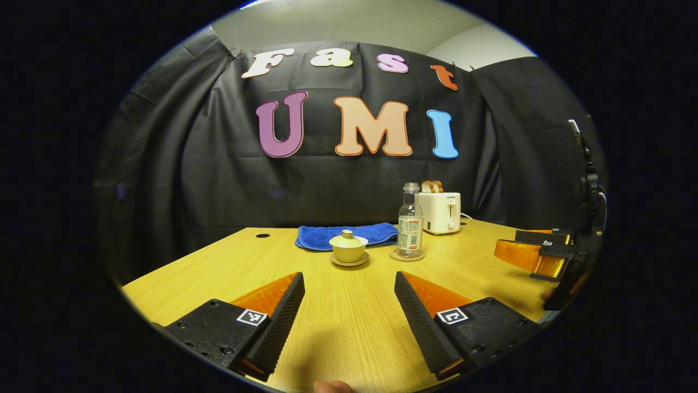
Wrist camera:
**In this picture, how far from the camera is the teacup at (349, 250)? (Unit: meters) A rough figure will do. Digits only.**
0.34

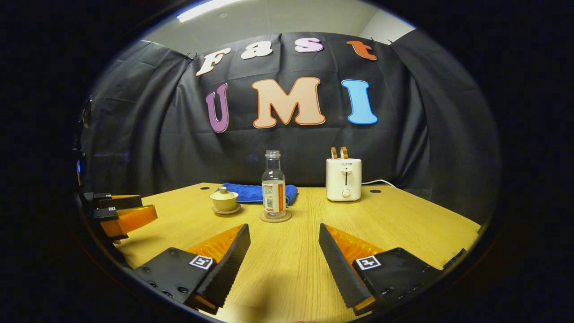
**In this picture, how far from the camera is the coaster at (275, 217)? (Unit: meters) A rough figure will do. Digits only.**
0.35

